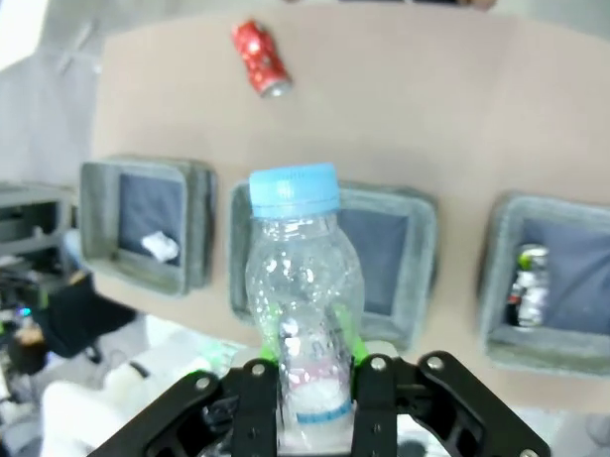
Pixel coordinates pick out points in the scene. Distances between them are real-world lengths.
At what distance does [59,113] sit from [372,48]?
7.881ft

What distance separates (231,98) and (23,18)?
1016 millimetres

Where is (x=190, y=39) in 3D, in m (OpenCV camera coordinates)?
(-0.211, -0.355, 0.591)

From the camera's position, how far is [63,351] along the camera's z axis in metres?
1.429

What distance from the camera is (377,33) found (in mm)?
482

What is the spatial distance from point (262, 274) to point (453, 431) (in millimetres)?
77

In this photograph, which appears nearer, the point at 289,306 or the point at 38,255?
the point at 289,306

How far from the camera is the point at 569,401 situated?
44.5cm

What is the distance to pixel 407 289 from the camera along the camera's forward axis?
0.512m

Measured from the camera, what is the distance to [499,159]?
1.480 feet

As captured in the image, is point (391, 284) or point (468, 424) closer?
point (468, 424)

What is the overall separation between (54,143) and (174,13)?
1.271m

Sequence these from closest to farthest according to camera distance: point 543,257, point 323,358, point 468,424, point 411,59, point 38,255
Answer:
point 468,424, point 323,358, point 543,257, point 411,59, point 38,255

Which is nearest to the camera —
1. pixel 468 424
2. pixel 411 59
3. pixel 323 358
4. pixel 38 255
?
pixel 468 424

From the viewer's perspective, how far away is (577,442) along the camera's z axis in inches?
45.30

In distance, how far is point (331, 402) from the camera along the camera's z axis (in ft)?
0.339

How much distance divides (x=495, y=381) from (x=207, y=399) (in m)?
0.555

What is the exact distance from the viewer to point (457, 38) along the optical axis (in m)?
0.442

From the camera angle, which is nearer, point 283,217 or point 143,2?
point 283,217

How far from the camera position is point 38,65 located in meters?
2.070

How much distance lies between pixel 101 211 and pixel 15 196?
59.00 inches

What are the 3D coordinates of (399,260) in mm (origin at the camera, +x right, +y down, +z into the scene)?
(138, 46, 517)

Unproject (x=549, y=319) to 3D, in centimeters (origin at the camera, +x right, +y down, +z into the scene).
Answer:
(36.6, 13.4, 44.4)
